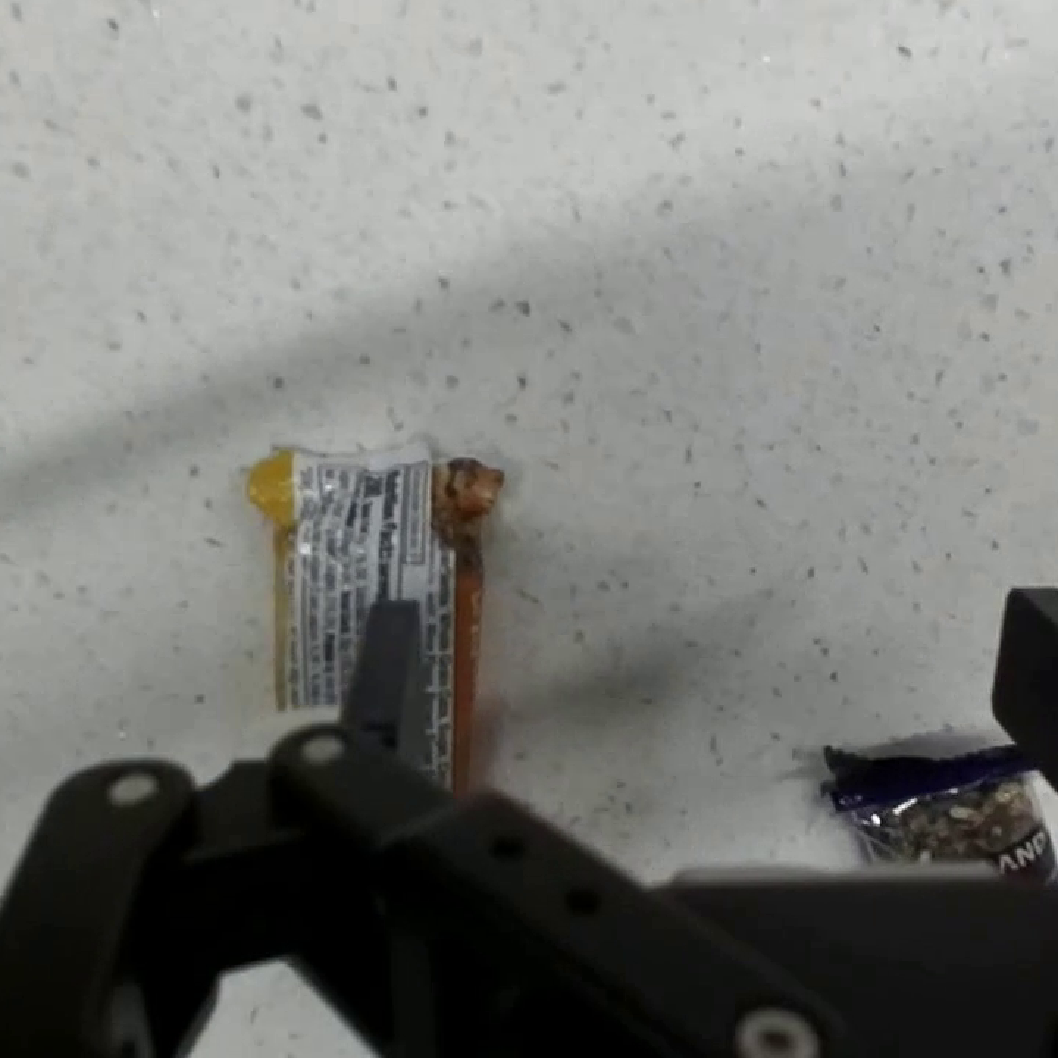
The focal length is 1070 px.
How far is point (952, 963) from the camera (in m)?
0.084
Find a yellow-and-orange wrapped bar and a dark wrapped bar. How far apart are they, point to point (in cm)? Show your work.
Yellow-and-orange wrapped bar: pixel (353, 545), depth ≈ 20.0 cm
Dark wrapped bar: pixel (941, 817), depth ≈ 23.0 cm
Difference across the image ≈ 13.5 cm
Depth difference = 23.0 − 20.0 = 3.0 cm
Total distance = √(difference across the image² + depth difference²) = √(13.5² + 3.0²) = 13.8 cm
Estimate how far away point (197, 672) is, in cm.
23.7
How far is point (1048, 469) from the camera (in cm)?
21.3
